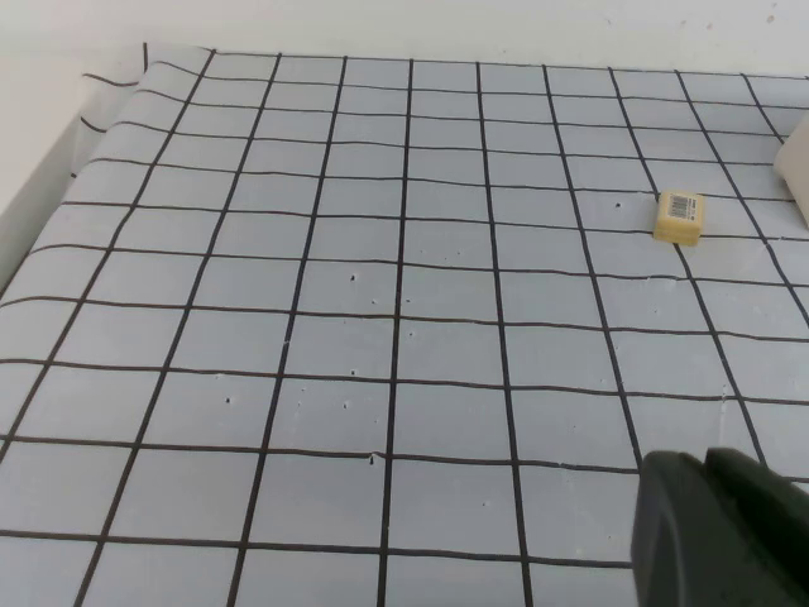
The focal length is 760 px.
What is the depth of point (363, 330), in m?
0.324
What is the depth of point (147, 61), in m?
0.523
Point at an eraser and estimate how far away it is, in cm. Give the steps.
Pixel: (680, 209)
Endpoints: (658, 214), (701, 221)
Span in pixels = sqrt((701 - 658)^2 + (221 - 214)^2) = 44 px
Physical span ≈ 2.1 cm
Depth = focal length * physical span / span in pixels = 760 * 2.1 / 44 = 36.3 cm
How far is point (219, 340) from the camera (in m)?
0.317
